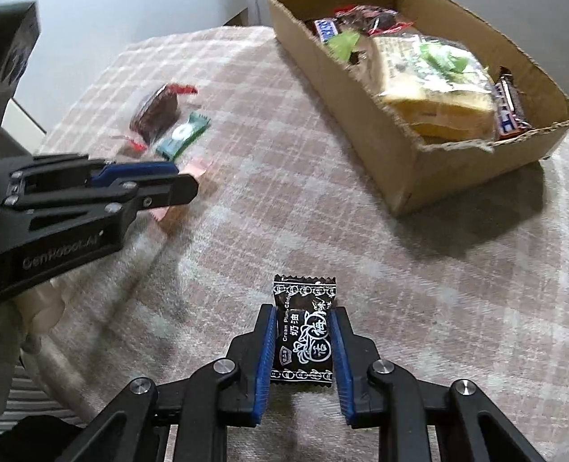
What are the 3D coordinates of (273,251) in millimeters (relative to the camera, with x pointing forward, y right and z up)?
(156, -6, -11)

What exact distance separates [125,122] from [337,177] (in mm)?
223

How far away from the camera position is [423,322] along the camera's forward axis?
12.6 centimetres

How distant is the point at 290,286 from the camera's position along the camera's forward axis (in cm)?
12.2

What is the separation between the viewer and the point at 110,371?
5.42 inches

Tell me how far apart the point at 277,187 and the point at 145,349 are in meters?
0.131

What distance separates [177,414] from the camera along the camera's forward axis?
0.199 feet

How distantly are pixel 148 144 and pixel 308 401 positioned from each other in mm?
227

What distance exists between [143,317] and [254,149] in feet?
0.443

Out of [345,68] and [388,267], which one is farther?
[388,267]

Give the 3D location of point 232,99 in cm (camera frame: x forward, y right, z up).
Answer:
(21.7, -4.5, 11.4)

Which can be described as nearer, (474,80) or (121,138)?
(474,80)

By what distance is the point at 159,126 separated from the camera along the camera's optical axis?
0.210 m

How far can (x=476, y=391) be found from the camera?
5.4 cm

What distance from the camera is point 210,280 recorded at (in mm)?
154

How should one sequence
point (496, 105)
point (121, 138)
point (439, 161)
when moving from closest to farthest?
point (439, 161) < point (496, 105) < point (121, 138)

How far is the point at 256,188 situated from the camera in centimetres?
17.6
